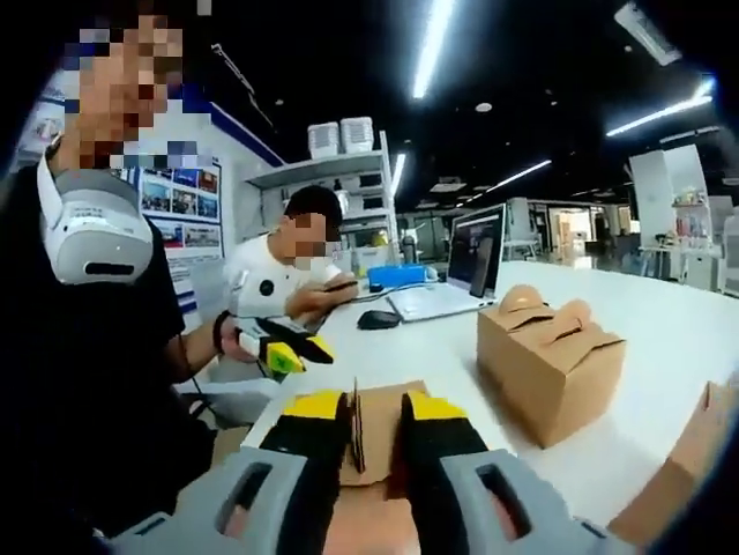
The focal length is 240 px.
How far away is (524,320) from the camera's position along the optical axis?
0.231 meters

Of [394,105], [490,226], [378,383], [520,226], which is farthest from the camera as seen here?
[520,226]

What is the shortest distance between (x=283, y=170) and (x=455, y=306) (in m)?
2.156

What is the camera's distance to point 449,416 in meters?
0.079

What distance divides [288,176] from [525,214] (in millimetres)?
4815

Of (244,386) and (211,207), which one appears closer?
(244,386)

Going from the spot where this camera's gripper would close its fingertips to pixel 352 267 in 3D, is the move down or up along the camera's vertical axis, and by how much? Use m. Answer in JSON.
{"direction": "up", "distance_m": 0.157}

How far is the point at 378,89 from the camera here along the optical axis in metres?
2.128

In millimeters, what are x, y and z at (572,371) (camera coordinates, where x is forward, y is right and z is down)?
(123, 144, 67)

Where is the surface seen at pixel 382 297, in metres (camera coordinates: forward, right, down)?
(0.875, 0.033, 0.069)

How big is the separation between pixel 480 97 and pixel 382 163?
1.641 meters

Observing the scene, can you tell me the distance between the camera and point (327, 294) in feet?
2.626

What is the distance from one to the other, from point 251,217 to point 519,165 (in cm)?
492.7

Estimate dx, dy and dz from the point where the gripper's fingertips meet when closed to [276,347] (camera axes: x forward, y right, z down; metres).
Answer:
(0.107, -0.113, 0.017)

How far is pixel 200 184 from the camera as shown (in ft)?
5.001

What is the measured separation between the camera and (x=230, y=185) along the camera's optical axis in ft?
6.482

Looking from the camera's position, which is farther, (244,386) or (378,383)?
(244,386)

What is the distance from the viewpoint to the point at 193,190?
1452 mm

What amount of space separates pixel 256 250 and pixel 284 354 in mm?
685

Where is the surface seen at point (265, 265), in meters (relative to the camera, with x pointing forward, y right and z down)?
(0.795, -0.380, -0.047)

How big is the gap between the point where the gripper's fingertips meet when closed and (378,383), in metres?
0.205

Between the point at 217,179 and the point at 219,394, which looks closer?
the point at 219,394

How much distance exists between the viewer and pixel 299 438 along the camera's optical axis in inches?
2.50

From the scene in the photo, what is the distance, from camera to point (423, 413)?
85 millimetres

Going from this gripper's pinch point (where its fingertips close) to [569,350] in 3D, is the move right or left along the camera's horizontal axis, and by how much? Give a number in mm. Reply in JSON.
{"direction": "right", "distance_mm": 150}

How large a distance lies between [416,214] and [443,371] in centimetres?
557.8

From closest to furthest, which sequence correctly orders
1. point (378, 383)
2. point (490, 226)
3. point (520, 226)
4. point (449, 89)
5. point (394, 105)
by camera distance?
point (378, 383), point (490, 226), point (449, 89), point (394, 105), point (520, 226)
